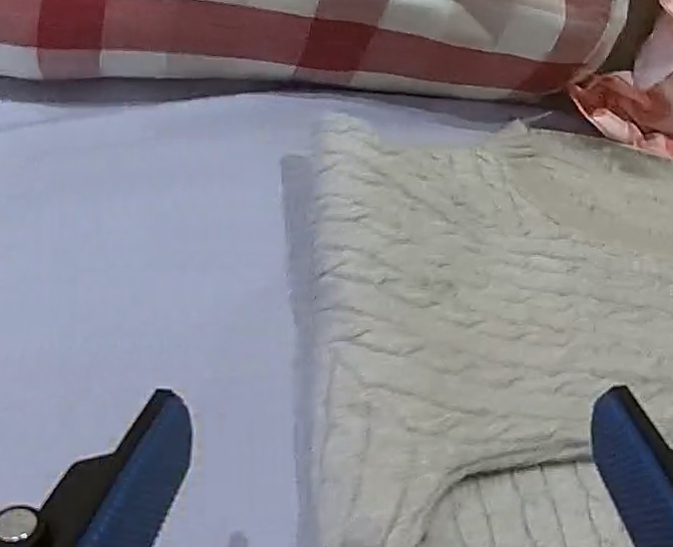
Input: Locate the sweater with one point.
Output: (548,309)
